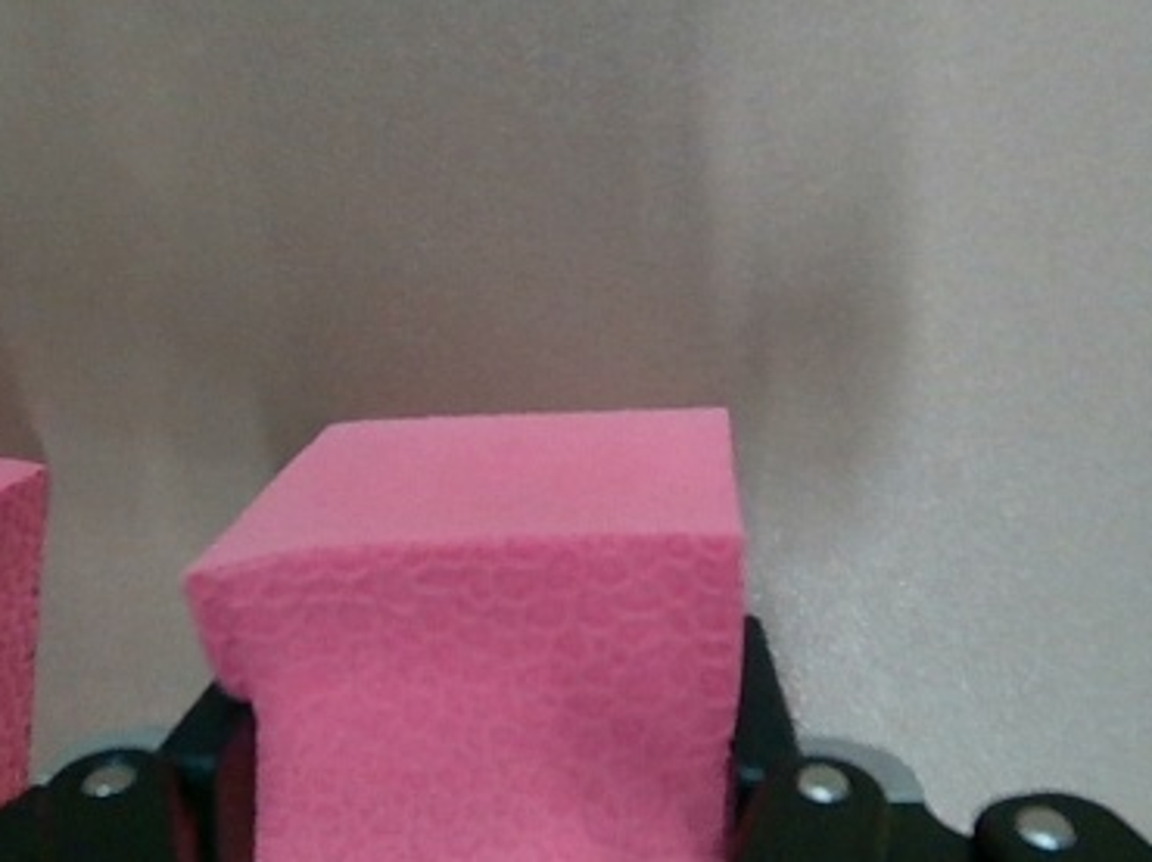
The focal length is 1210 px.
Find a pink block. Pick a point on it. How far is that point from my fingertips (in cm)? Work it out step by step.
Where the fingertips would meet: at (509, 715), depth ~ 16.4 cm
Pink block: at (474, 617), depth ~ 11.9 cm
Ahead = object depth - fingertip depth = 11.9 - 16.4 = -4.5 cm
Right of the fingertips ~ -0.1 cm
Down from the fingertips ~ -2.7 cm
Total distance = sqrt(ahead**2 + right**2 + down**2) = sqrt((-4.5)**2 + (-0.1)**2 + (-2.7)**2) = 5.2 cm
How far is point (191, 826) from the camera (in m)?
0.120
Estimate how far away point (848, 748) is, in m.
0.179
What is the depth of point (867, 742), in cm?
18.2
